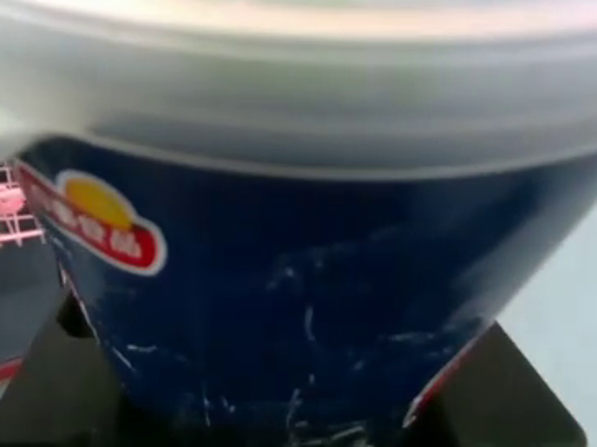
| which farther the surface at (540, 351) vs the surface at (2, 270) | The surface at (540, 351) |
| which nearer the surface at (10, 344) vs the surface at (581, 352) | The surface at (10, 344) |
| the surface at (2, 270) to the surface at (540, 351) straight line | 1157 mm |
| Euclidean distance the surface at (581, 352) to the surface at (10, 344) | 1206 mm |
